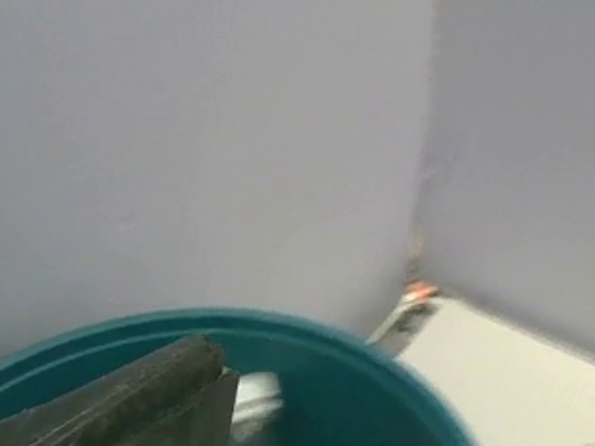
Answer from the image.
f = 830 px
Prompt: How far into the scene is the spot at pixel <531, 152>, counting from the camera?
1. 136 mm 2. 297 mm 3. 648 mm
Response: 3

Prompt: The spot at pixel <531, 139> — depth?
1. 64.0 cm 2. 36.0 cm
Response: 1

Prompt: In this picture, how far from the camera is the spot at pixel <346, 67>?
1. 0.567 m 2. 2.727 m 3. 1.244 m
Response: 1

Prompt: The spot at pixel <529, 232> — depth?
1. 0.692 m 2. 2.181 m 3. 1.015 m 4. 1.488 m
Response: 1

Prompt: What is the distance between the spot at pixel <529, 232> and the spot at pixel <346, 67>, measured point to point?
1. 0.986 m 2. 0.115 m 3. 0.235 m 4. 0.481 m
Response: 3

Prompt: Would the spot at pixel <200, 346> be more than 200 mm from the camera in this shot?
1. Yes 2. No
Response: 2

